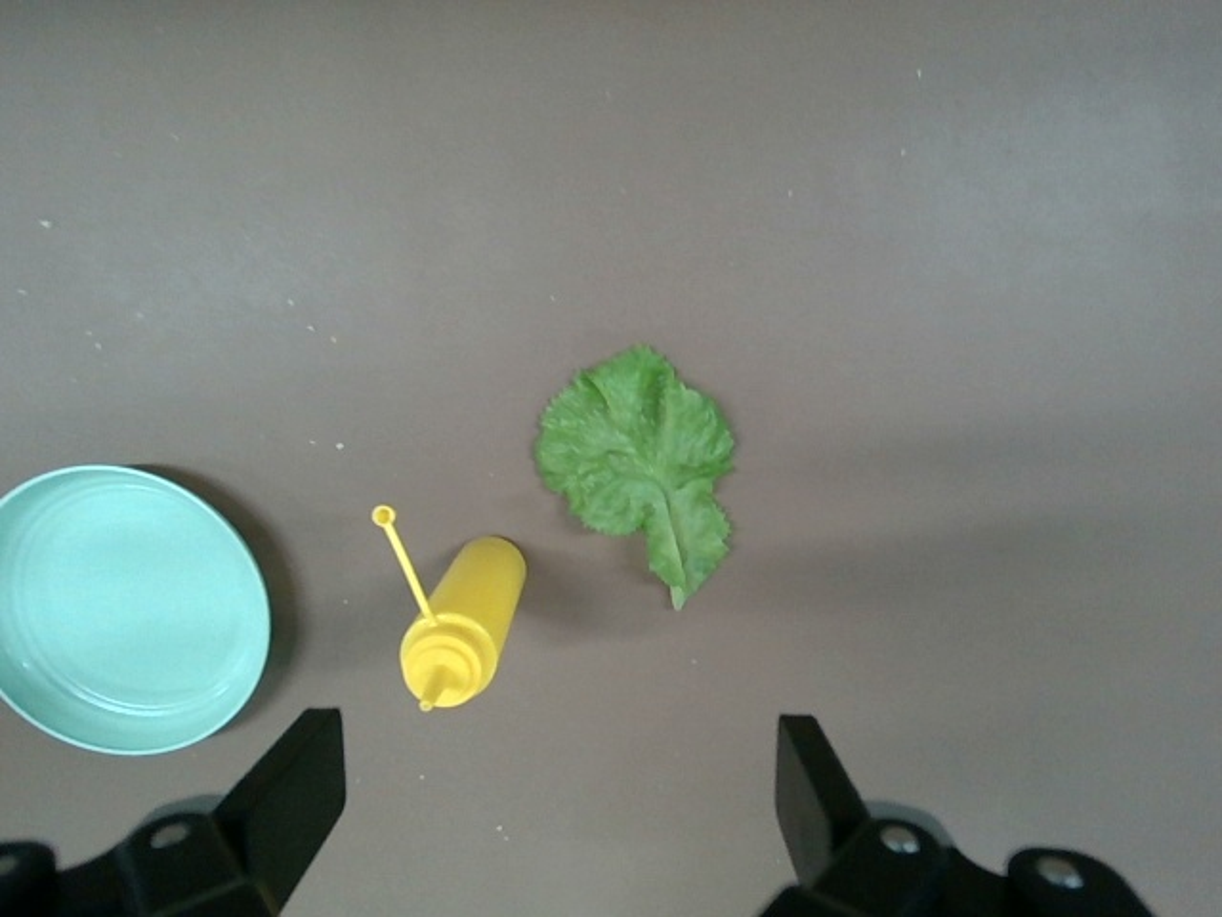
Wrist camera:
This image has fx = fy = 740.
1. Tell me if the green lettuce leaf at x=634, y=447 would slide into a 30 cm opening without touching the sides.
Yes
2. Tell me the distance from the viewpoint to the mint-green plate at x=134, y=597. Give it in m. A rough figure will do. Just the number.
0.50
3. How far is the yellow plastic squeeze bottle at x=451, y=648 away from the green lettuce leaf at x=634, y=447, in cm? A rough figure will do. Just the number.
18
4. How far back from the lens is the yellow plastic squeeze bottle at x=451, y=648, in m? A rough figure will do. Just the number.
0.35
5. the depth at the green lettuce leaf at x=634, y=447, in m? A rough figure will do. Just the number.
0.48
